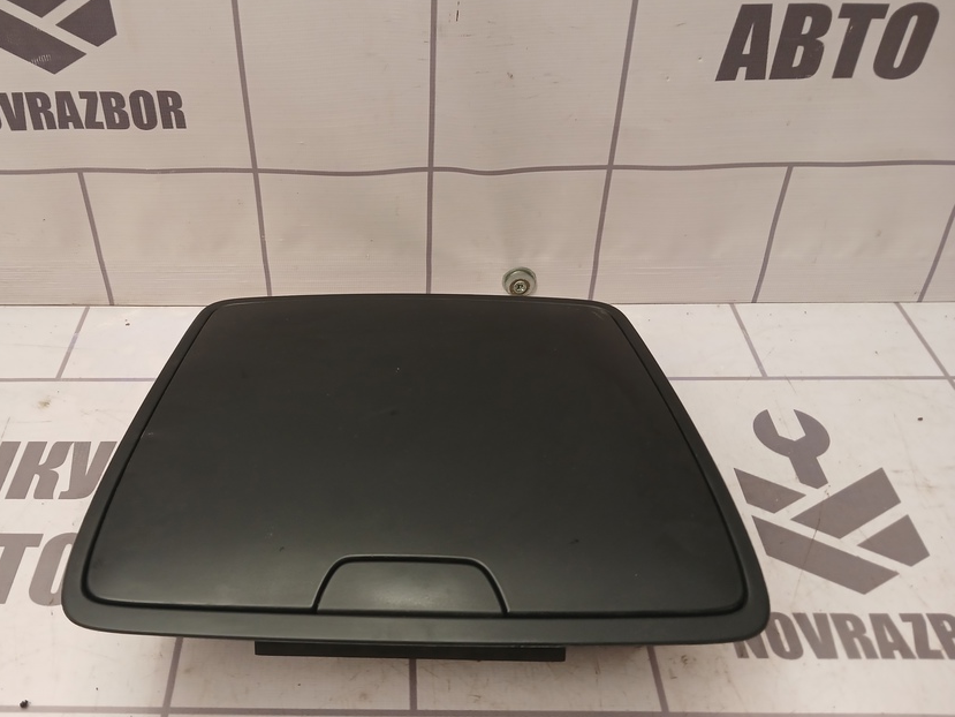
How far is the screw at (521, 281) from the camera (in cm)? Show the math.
Edges: (502, 282), (536, 282)
Real size ≈ 2.1 cm
Size in the image = 536 − 502 = 34 px
Focal length ≈ 920 px
Depth = focal length × real size / size in the image = 920 × 2.1 / 34 = 56.8 cm
